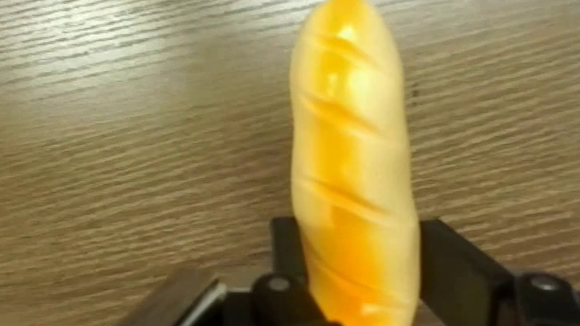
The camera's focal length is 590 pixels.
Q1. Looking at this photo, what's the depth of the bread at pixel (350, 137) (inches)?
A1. Maybe 6.3 in.

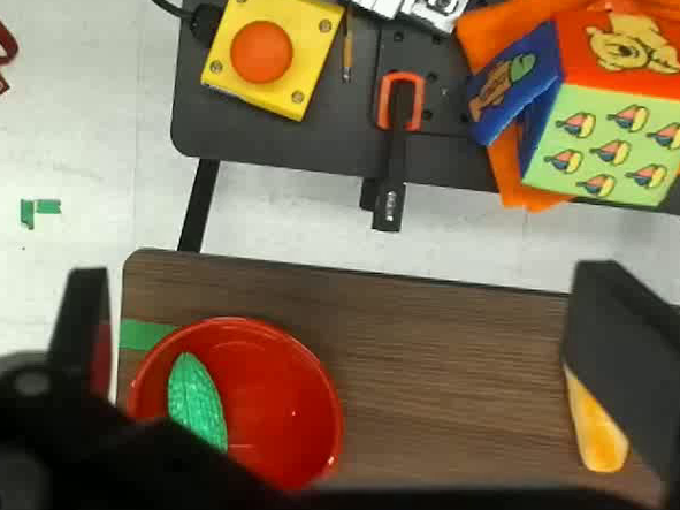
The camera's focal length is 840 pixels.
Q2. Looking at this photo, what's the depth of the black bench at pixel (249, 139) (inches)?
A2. Maybe 24.9 in.

